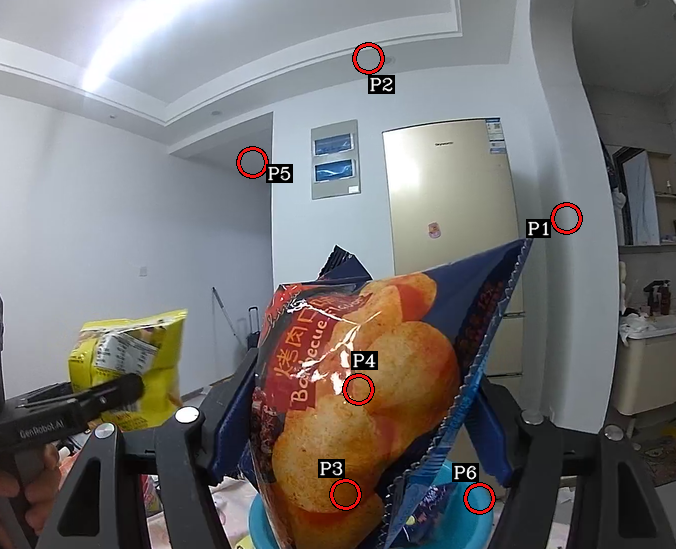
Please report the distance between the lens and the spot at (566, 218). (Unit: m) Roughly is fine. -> 1.1 m
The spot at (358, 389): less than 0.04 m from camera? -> No
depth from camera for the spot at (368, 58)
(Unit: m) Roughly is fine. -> 1.6 m
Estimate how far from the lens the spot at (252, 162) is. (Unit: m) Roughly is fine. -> 3.2 m
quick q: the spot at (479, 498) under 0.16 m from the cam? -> No
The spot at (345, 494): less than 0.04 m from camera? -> No
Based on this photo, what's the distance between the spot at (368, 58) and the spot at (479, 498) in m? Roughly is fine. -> 2.1 m
